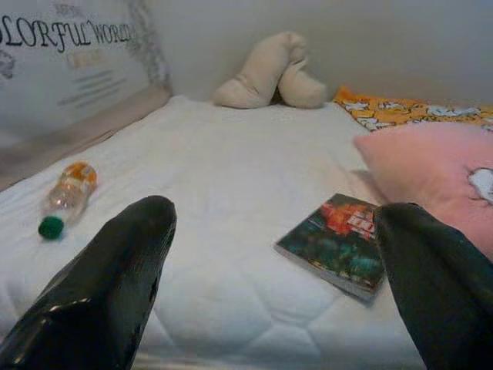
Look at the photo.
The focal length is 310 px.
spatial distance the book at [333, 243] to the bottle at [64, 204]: 0.410 m
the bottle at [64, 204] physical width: 0.056 m
